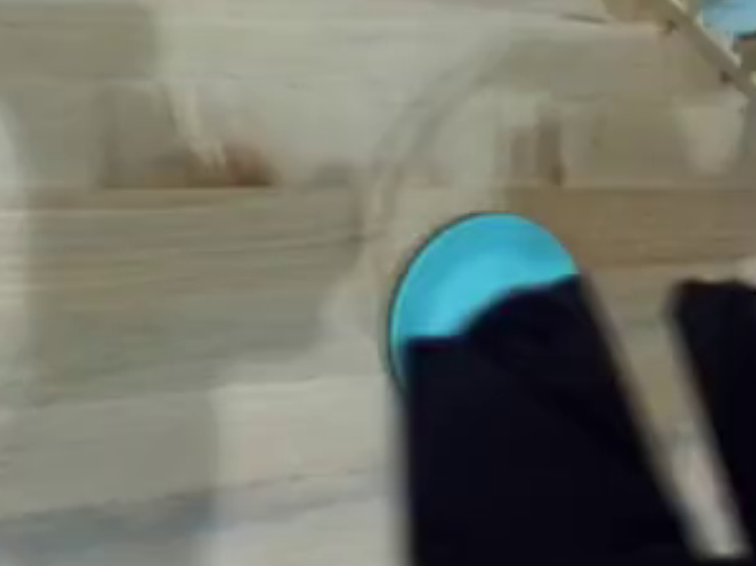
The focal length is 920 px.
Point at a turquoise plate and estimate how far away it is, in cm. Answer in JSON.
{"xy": [468, 275], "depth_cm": 47.0}
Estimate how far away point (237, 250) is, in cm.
42.3
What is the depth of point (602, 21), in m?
0.503
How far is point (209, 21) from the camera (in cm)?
40.7
